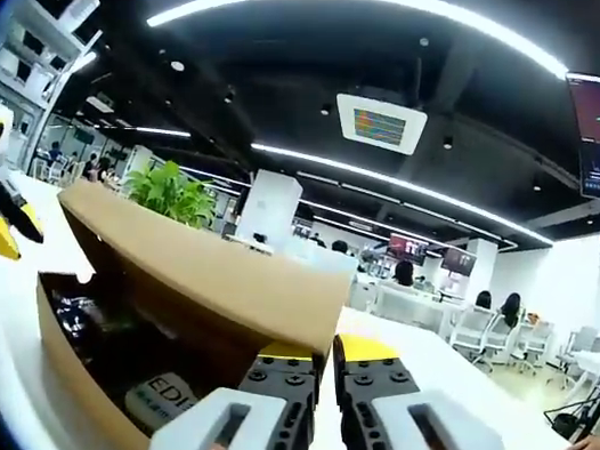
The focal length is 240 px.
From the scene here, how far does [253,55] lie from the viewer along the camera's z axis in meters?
2.096

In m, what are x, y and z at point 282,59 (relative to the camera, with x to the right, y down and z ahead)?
(-0.218, -1.724, 2.085)

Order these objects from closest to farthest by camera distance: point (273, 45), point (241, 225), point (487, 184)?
point (273, 45) → point (487, 184) → point (241, 225)

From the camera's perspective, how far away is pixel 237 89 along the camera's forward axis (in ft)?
9.200

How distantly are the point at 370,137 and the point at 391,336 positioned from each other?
2.549 metres

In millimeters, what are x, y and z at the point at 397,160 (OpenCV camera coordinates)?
(1433, -962, 3265)

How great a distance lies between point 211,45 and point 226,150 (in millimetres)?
2788

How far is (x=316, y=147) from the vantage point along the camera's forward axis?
3767mm

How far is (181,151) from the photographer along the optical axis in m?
4.686

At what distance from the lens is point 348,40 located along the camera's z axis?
161.5 centimetres

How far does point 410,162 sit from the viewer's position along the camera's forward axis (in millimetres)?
3166

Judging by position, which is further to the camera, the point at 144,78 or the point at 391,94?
the point at 144,78

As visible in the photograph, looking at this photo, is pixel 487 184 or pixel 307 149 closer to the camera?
pixel 487 184

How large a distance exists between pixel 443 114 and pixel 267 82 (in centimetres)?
204.9

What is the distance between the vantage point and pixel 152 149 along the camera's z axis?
15.542 feet

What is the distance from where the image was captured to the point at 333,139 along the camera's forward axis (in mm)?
3367

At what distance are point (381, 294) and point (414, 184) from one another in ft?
10.345
